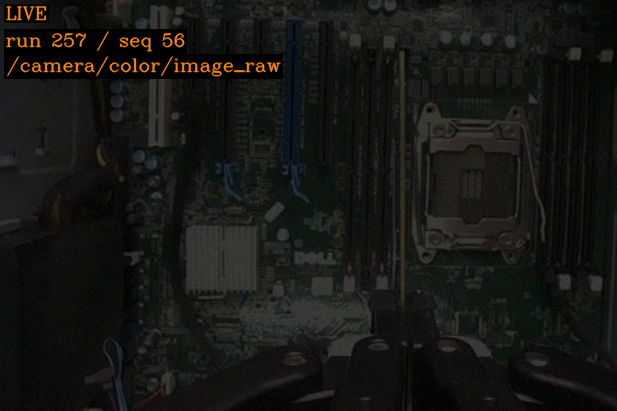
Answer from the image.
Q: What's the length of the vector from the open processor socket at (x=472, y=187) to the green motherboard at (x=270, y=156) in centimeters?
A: 13.1 cm
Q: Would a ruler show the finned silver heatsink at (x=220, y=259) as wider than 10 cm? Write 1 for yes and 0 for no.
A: 0
